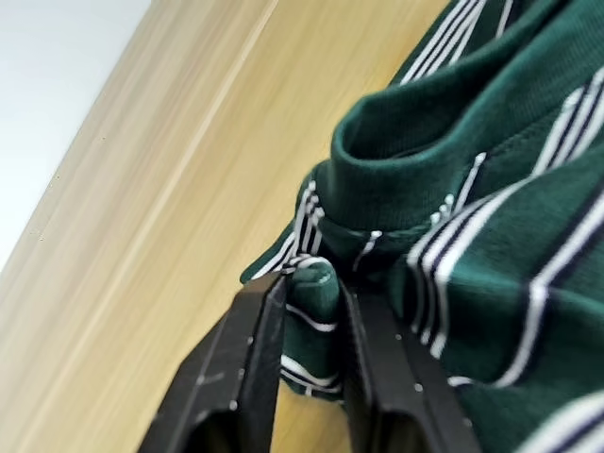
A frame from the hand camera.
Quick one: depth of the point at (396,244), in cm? The point at (396,244) sits about 7.8 cm away.
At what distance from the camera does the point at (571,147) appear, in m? Somewhere near 0.076 m.
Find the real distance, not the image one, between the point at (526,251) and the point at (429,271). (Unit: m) About 0.021 m apart.
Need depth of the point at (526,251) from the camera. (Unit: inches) The point at (526,251) sits about 2.6 in away.
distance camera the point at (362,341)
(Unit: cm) It's roughly 6.0 cm from the lens.
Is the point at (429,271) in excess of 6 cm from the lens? Yes.
